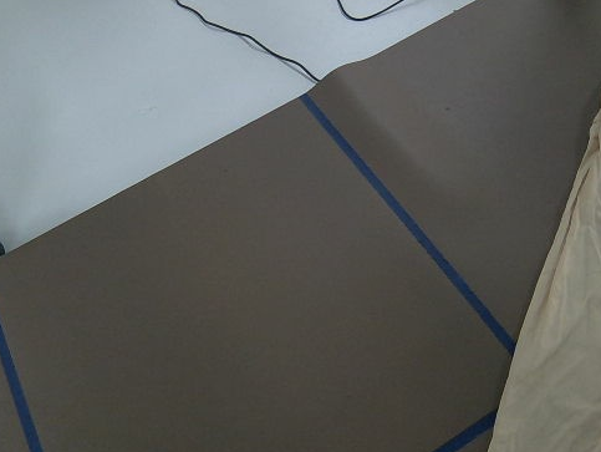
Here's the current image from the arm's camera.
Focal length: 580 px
Of the two, the surface at (535, 183) and the surface at (117, 177), the farther is the surface at (117, 177).
The surface at (203, 338) lies at a distance from the surface at (283, 108) of about 0.28 metres.
The depth of the surface at (283, 108) is 0.67 metres.
